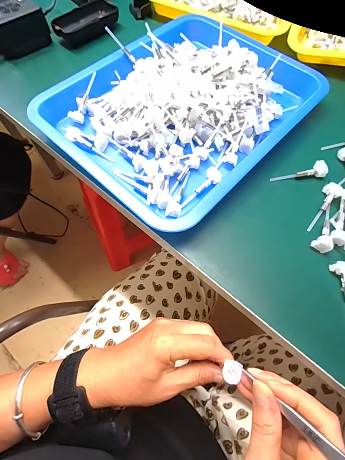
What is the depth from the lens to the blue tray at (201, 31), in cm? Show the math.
Edge pixels: (261, 43), (106, 200)
True span across the view ≈ 28.2 cm
Span in pixels = sqrt((261 - 106)^2 + (200 - 43)^2) = 221 px
Focal length ≈ 250 px
Depth = focal length * true span / span in pixels = 250 * 28.2 / 221 = 31.9 cm
